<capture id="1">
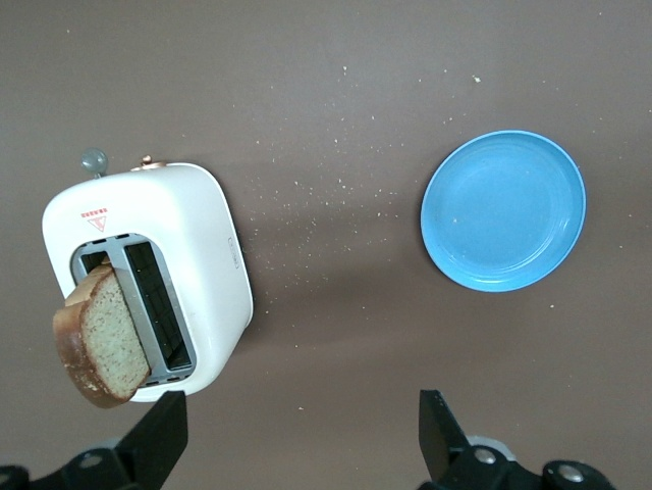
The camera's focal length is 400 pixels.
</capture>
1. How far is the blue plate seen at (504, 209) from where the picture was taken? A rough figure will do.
49 centimetres
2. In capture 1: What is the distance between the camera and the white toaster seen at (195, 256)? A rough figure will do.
36 centimetres
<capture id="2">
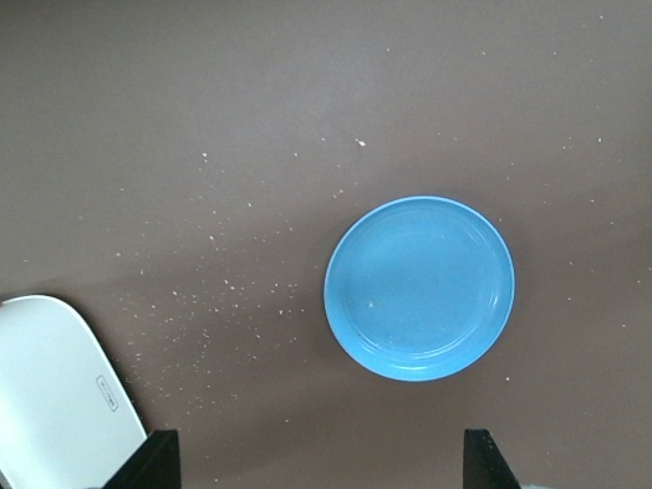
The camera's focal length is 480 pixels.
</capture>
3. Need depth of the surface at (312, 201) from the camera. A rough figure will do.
49 centimetres
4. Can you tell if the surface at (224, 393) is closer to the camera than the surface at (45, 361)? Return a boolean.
false
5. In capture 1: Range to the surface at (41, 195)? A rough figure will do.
50 centimetres
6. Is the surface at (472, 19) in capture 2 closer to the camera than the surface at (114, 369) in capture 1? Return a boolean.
false
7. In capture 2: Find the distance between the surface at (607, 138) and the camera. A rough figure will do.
49 centimetres
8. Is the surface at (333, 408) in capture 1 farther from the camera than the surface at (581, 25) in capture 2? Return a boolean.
true
